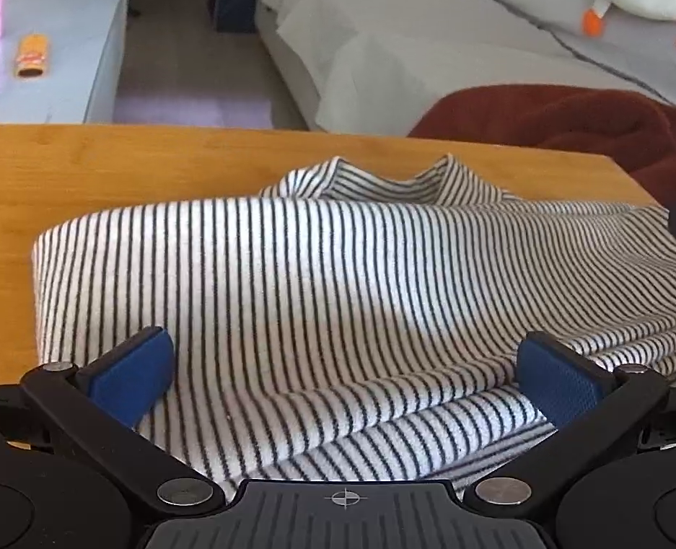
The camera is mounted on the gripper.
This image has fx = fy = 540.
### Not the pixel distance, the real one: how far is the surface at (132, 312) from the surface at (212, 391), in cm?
3.4 centimetres

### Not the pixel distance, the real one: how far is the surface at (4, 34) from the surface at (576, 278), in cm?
88.6 centimetres

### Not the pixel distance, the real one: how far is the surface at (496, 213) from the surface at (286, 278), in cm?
9.8 centimetres

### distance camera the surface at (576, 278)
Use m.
0.205 metres

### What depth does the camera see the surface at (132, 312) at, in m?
0.153 metres

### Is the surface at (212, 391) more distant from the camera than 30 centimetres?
No

